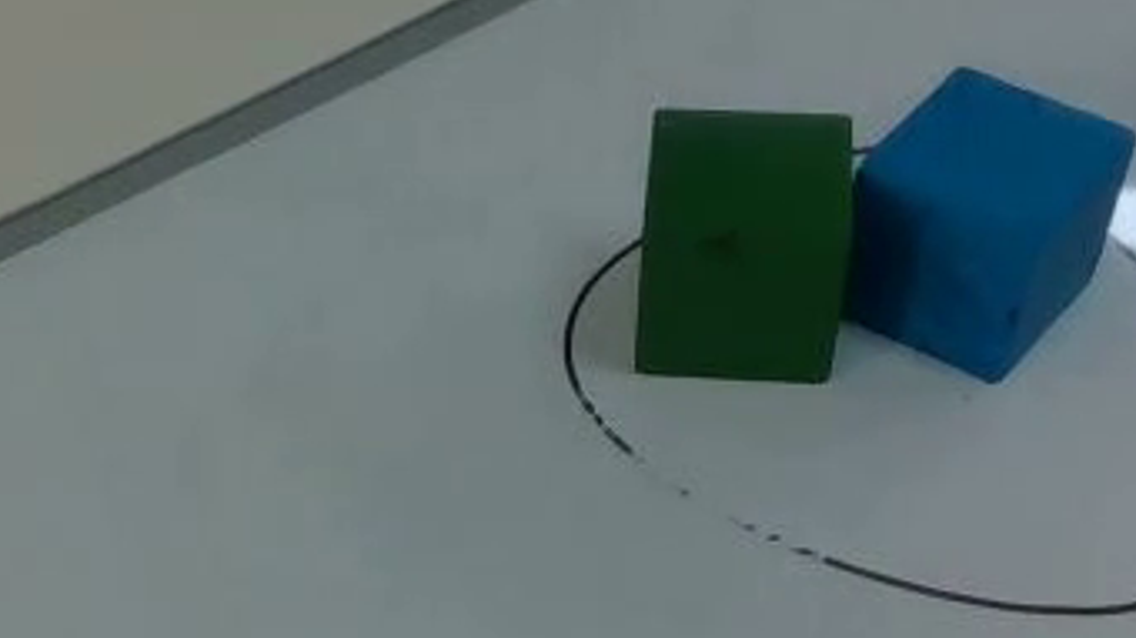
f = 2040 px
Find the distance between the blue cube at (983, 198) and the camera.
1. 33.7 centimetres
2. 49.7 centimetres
2.
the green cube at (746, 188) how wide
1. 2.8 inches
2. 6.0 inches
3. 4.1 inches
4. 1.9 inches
4.
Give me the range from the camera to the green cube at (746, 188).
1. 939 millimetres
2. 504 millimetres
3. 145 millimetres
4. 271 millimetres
2.
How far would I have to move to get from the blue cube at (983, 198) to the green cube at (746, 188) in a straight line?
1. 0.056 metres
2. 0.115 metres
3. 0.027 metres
1.
